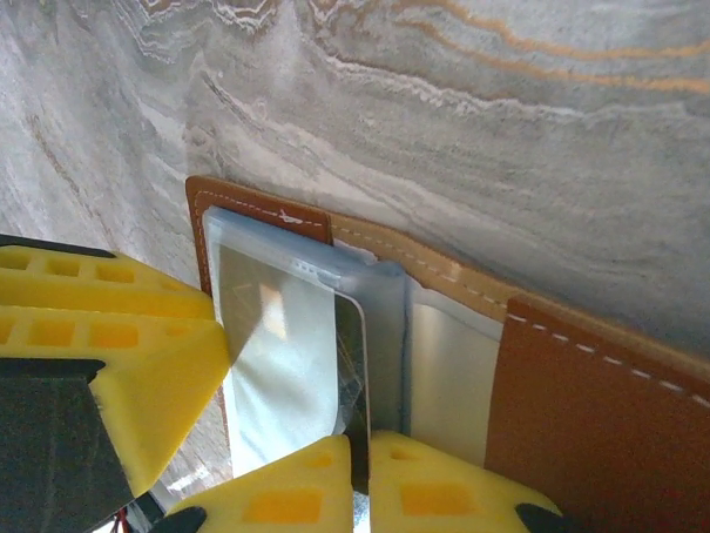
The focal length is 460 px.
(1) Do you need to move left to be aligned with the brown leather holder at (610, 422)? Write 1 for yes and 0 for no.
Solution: 0
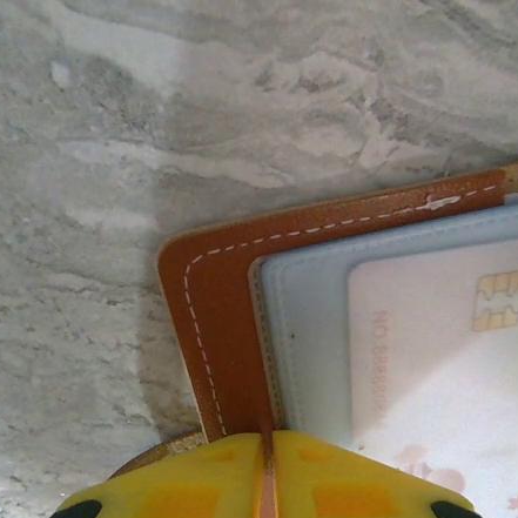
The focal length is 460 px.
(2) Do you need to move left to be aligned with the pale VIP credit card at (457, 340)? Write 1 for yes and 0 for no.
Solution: 0
